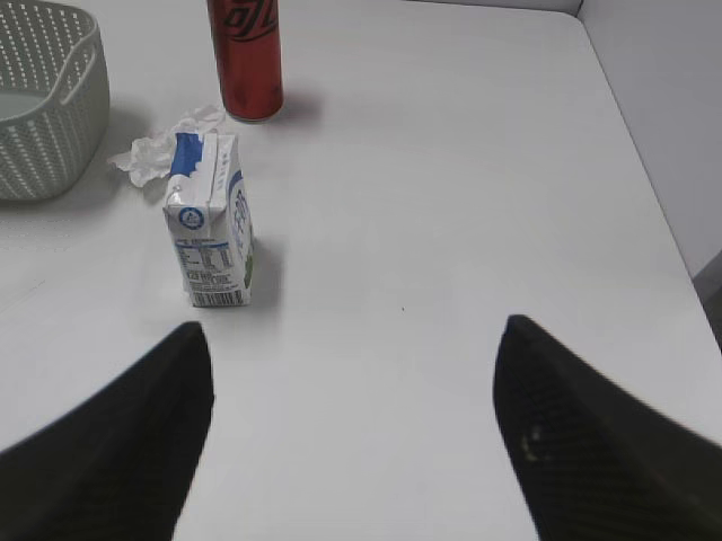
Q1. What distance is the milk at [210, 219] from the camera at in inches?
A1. 12.1 in

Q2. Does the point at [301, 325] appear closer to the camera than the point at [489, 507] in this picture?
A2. no

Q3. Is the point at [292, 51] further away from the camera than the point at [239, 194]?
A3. yes

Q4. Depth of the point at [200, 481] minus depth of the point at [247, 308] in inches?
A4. -2.8 in

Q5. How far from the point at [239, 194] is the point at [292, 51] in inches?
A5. 10.9 in

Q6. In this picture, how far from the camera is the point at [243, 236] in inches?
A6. 14.2 in

